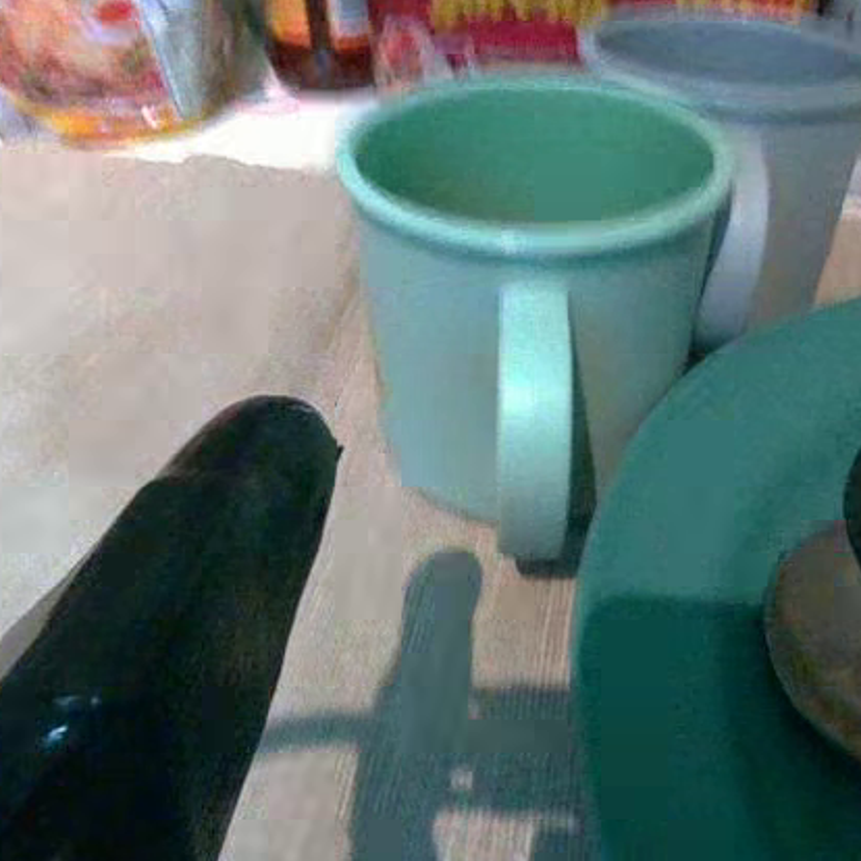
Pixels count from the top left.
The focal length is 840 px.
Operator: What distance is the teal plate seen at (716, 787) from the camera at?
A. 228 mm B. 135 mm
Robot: B.
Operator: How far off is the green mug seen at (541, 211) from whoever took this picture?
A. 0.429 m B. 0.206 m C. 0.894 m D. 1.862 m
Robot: B.
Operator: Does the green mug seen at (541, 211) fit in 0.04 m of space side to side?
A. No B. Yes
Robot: A.
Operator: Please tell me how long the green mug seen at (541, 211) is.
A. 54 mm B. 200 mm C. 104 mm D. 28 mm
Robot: C.
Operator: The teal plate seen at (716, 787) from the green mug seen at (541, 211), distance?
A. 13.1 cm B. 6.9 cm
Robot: A.
